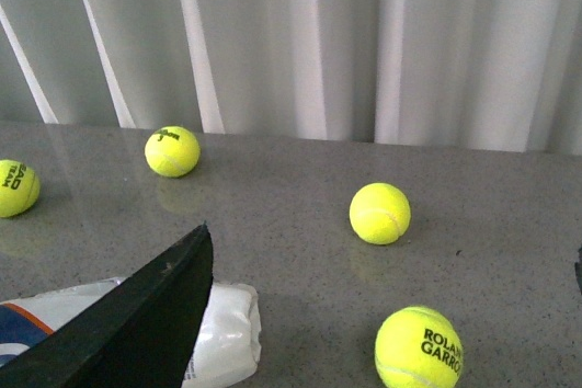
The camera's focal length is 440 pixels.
Query: To hold on to the yellow ball seen at (171, 150) for as long as possible while panning, which way should the camera go, left or right? Return JSON.
Result: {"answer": "left"}
Query: If every pixel's x were replaced by width minus x, which side would the yellow ball seen at (171, 150) land on, right or left? Return JSON.
Result: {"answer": "right"}
Query: A scanner reads this picture one horizontal line at a time, beginning with the bottom line. Which of the yellow ball seen at (171, 150) or the tennis ball seen at (418, 342) does it reach first? Return JSON.
Result: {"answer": "the tennis ball"}
